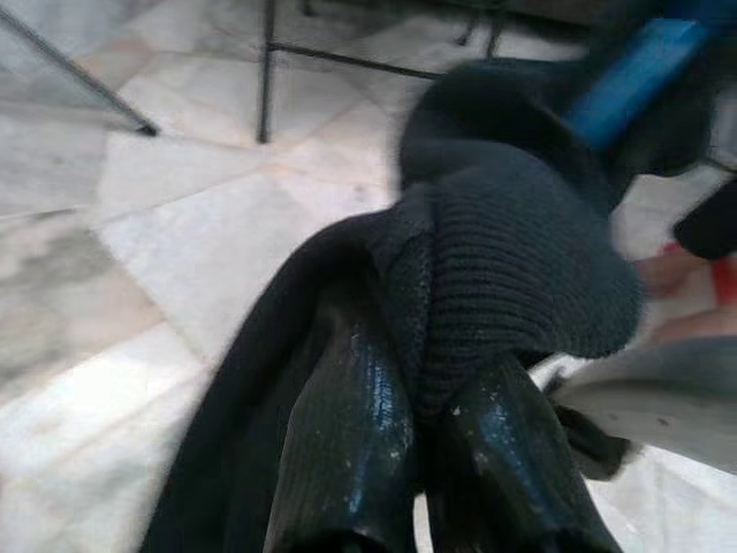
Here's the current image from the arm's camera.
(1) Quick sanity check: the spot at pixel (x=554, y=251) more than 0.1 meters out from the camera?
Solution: nope
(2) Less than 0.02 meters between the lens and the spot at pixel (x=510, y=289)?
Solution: nope
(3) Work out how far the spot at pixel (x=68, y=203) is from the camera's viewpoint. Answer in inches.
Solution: approx. 32.9 inches
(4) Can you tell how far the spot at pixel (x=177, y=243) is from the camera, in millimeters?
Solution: approx. 830 millimeters
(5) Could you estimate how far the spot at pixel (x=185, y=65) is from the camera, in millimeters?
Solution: approx. 990 millimeters
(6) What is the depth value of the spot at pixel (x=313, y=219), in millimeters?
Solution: approx. 889 millimeters
